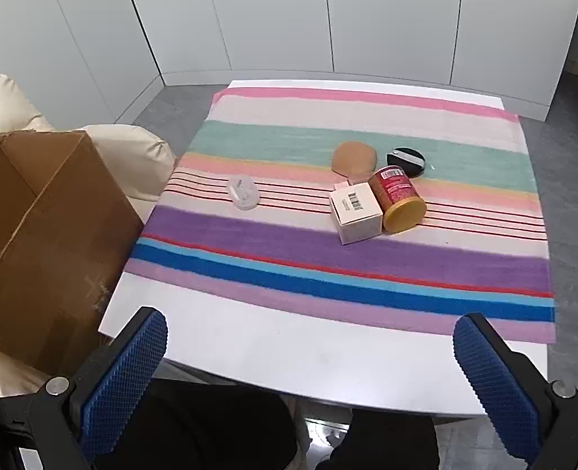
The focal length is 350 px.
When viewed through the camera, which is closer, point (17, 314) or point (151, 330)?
point (151, 330)

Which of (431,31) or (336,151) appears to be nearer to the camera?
(336,151)

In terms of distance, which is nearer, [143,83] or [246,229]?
[246,229]

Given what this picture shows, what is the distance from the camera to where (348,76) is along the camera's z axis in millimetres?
1291

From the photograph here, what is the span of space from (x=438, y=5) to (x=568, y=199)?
2.605 ft

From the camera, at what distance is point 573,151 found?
991 mm

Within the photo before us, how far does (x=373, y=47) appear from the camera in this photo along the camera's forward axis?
1.143m

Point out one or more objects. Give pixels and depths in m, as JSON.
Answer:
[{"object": "white table", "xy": [307, 360], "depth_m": 0.353}, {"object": "striped cloth", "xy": [363, 253], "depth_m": 0.411}, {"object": "white carton", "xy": [356, 214], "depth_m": 0.388}, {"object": "tan sponge", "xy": [353, 156], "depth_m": 0.481}, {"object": "black round compact", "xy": [409, 160], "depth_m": 0.460}, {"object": "small white case", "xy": [243, 193], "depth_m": 0.476}]

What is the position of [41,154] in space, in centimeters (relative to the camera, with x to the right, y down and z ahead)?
(-38.7, -11.8, 43.2)

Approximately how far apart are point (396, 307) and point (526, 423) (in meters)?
0.314

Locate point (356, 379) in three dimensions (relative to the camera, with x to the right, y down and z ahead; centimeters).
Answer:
(6.8, 14.9, 33.2)

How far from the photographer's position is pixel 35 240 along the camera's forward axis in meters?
0.308

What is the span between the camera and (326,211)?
1.484ft

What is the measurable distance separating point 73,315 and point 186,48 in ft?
4.627

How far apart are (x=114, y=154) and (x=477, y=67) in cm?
121.7

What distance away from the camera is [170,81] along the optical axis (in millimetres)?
1598

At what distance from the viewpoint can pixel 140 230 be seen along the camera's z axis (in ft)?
1.628

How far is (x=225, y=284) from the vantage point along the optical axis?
417 mm
